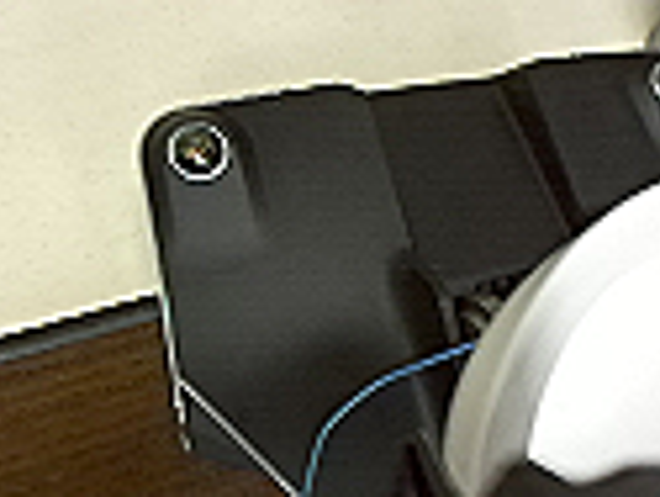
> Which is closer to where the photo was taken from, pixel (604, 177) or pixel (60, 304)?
Pixel (604, 177)
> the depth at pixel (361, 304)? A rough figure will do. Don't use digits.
Seventeen inches
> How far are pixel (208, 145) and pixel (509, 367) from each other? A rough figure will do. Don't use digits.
Fourteen inches
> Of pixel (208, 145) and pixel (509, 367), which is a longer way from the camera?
Pixel (208, 145)
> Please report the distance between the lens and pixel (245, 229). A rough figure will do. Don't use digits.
Seventeen inches
